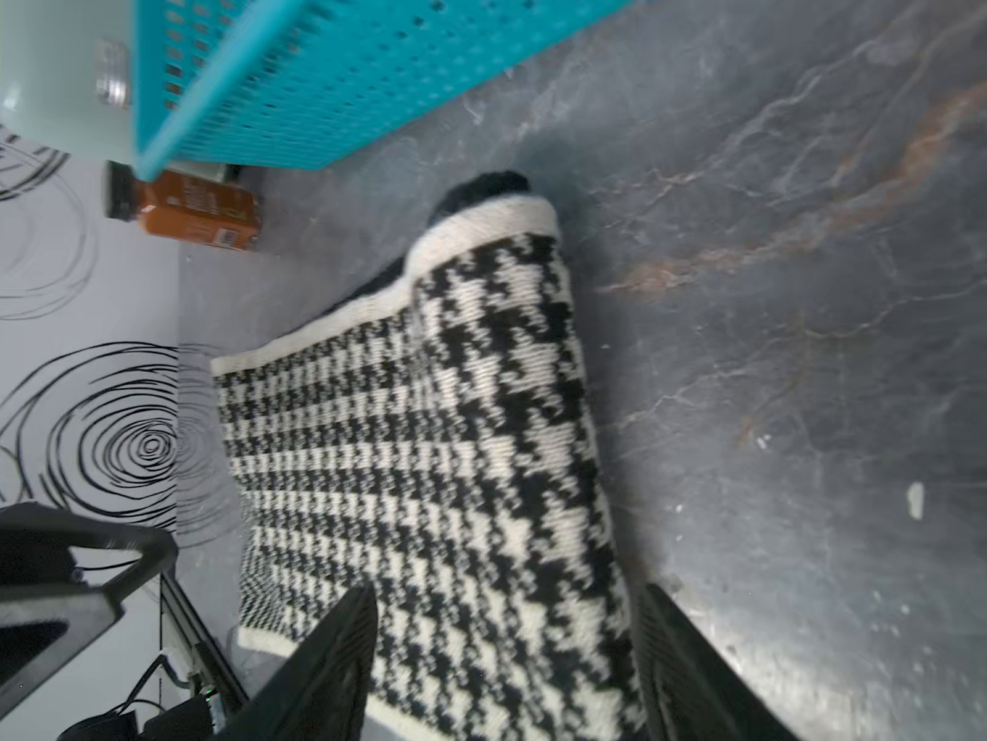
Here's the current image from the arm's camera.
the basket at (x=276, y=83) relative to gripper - left 10 cm, up 11 cm and forward 15 cm
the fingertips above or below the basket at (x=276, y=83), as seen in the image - below
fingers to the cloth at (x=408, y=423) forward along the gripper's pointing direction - 12 cm
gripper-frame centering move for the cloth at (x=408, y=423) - left 5 cm and down 3 cm
